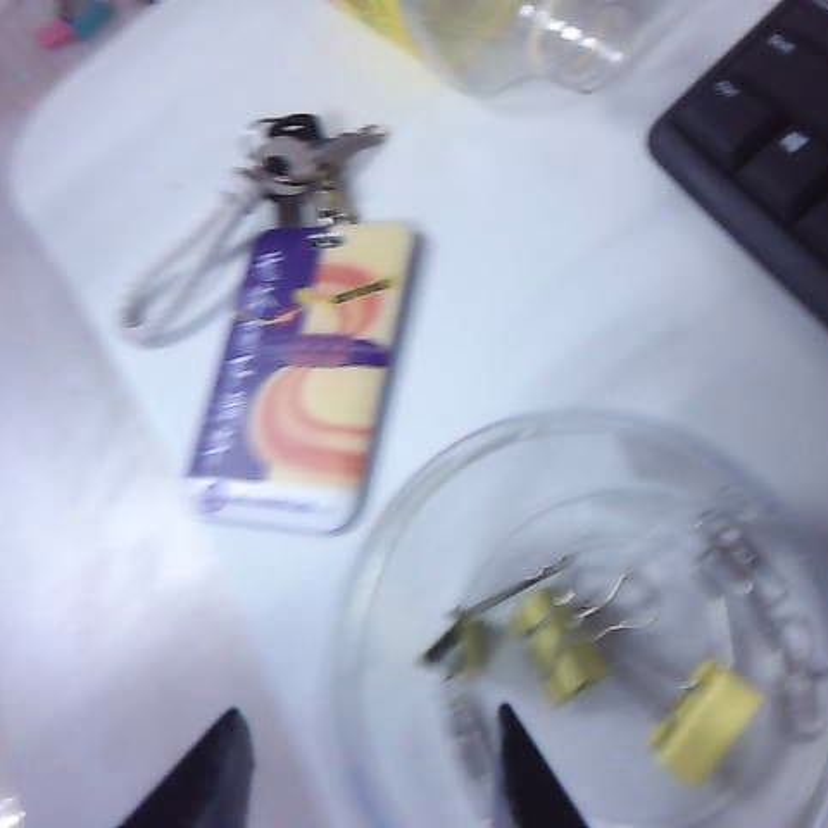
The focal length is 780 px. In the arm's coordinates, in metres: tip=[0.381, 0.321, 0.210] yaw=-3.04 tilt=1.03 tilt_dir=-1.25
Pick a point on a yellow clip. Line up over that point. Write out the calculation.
Yellow clip: pixel (713, 711)
Going straight down, the gripper lands at: (576, 755)
Offset right in the picture ≈ 0.035 m
Offset up in the picture ≈ 0.008 m
Picture right, in the arm's axes = (cos(yaw), sin(yaw)) = (cos(-3.04), sin(-3.04)) = (-0.995, -0.101)
Picture up, in the arm's axes = (-sin(yaw), cos(yaw)) = (0.101, -0.995)
Move = offset right × picture right + offset up × picture up = 0.035 × (-0.995, -0.101) + 0.008 × (0.101, -0.995) = (-0.034, -0.011) m
New position = tip + move = (0.381, 0.321) + (-0.034, -0.011) = (0.347, 0.310) m
Distance to move = √((-0.034)² + (-0.011)²) = 0.036 m
Lined up already (within 0.02 m)? 0.036 ≥ 0.02, so no
